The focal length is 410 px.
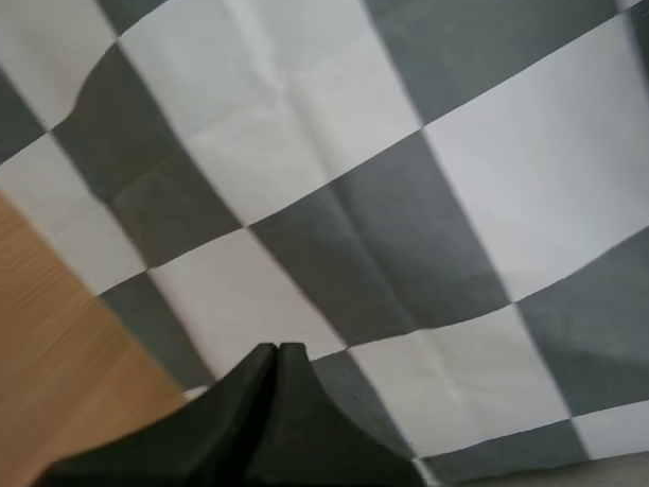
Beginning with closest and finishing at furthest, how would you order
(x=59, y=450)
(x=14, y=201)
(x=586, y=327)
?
(x=586, y=327) < (x=59, y=450) < (x=14, y=201)

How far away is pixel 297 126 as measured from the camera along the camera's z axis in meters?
0.30

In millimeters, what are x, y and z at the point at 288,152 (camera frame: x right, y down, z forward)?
(-26, -67, 303)

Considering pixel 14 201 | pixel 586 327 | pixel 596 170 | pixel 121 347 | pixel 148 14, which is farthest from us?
pixel 121 347

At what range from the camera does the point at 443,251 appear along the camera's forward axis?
0.33 metres

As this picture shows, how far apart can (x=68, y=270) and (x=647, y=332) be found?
0.56 metres

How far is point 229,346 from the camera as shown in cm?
42.5

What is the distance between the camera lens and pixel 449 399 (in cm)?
40.3

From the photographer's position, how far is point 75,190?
0.40 m

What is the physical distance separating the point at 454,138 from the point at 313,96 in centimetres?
10.7

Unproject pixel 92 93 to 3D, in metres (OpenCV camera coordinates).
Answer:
(-0.184, -0.119, 0.326)

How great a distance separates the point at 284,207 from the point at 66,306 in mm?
275

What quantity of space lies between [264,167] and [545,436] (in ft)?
1.24

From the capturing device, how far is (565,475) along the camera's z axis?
1.356ft

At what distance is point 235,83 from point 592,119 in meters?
0.26

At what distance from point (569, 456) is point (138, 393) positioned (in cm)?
46.1

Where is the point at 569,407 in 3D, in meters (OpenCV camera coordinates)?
(0.232, 0.155, 0.381)

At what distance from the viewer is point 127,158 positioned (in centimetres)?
34.5

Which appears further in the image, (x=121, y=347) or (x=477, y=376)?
(x=121, y=347)

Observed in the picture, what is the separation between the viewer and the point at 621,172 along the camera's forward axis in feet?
1.02

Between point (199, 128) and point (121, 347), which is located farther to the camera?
point (121, 347)

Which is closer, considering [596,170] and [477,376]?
[596,170]

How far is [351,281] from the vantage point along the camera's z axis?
1.143 feet
